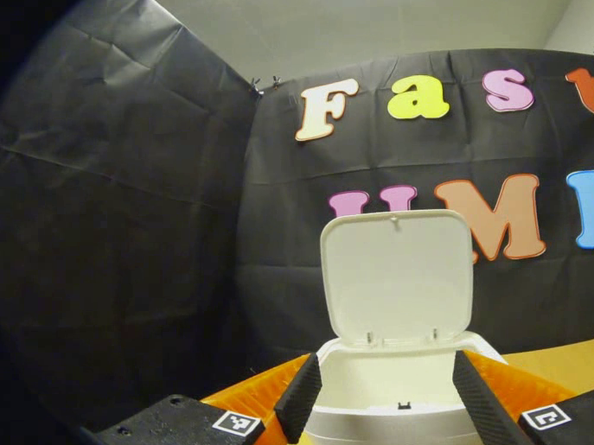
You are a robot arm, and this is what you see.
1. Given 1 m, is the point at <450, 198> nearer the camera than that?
Yep
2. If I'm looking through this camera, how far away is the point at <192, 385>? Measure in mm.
725 mm
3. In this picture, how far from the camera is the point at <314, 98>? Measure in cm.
104.0 cm
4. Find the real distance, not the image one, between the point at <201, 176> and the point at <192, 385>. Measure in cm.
79.6 cm
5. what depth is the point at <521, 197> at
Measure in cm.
60.7 cm
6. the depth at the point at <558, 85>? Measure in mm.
520 mm
